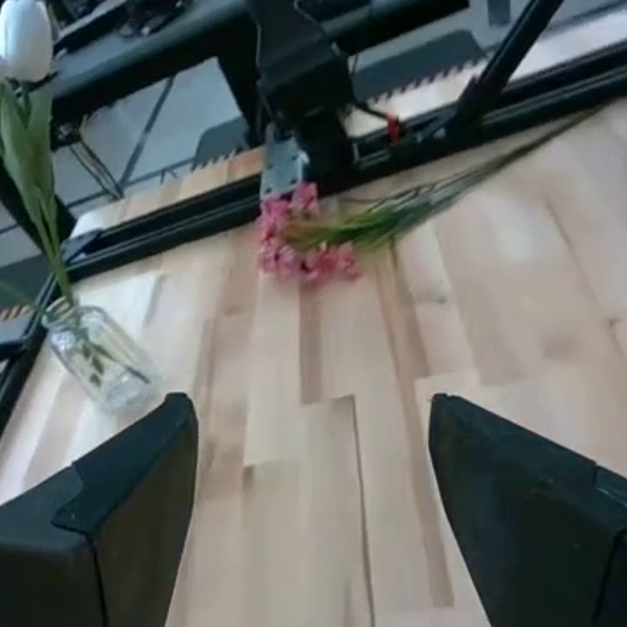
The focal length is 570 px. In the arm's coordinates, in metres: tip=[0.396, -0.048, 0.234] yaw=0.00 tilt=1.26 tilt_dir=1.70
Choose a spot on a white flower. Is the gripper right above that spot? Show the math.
White flower: pixel (21, 33)
Where the gripper would land: below the image
Error right in the image ≈ -0.139 m
Error up in the image ≈ 0.285 m
Image right, in the arm's axes = (cos(yaw), sin(yaw)) = (cos(0.00), sin(0.00)) = (1.000, 0.000)
Image up, in the arm's axes = (-sin(yaw), cos(yaw)) = (0.000, 1.000)
Move = error right * image right + error up * image up = -0.139 * (1.000, 0.000) + 0.285 * (0.000, 1.000) = (-0.139, 0.285) m
Target = tip + move = (0.396, -0.048) + (-0.139, 0.285) = (0.257, 0.237) m
Length of the move = sqrt((-0.139)^2 + 0.285^2) = 0.317 m
Lined up (within 0.02 m)? 0.317 >= 0.02, so no
